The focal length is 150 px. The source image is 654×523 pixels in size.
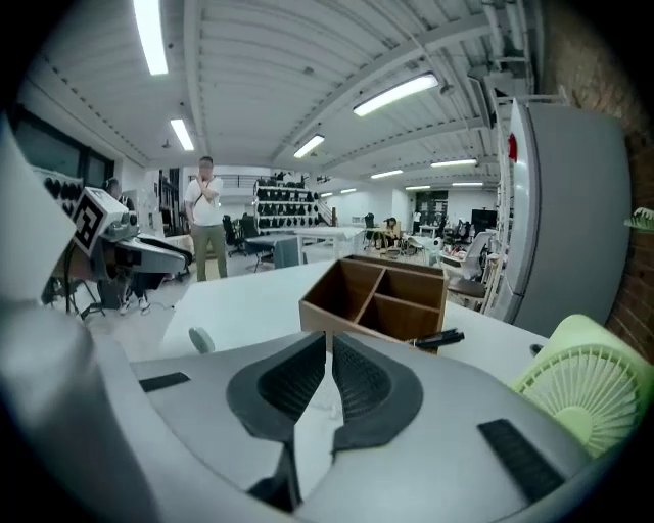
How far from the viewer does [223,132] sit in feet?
8.070

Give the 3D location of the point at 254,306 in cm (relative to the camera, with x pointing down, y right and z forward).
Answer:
(12.2, -17.9, 34.6)

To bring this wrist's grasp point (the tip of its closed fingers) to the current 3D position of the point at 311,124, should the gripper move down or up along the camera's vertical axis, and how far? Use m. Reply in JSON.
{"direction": "up", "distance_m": 2.540}

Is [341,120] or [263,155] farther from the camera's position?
[263,155]

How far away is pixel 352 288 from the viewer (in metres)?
0.300

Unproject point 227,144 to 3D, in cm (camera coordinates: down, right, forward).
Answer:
(-285.1, -257.4, 301.3)

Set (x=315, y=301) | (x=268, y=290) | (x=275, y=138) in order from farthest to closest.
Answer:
(x=275, y=138) → (x=268, y=290) → (x=315, y=301)

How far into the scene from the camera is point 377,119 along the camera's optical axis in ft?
7.648

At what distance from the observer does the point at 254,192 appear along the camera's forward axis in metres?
4.088

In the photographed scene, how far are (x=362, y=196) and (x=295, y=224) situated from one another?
2421mm

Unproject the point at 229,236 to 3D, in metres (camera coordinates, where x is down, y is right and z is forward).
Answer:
(-0.558, -2.741, 3.840)

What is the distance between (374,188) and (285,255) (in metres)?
4.217

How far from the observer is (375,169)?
4.767 m

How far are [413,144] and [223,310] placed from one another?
4628mm

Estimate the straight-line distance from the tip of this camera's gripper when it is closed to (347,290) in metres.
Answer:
0.206

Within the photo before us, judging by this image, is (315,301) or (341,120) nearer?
(315,301)

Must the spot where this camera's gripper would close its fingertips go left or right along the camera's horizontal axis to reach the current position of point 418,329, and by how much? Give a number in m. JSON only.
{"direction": "right", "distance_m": 0.127}

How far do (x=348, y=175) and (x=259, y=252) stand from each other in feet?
13.605

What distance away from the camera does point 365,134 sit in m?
2.971

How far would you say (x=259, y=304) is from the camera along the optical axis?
356 mm

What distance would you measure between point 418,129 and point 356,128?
1326 millimetres

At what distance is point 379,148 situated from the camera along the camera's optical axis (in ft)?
11.021

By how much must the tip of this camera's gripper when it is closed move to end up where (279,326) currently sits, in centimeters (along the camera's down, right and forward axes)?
(8.4, -9.0, 17.5)

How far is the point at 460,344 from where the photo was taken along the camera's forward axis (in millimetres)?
195

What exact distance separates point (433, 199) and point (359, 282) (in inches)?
240.21

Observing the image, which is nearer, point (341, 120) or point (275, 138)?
point (341, 120)

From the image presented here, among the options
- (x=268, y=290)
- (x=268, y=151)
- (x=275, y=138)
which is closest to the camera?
(x=268, y=290)
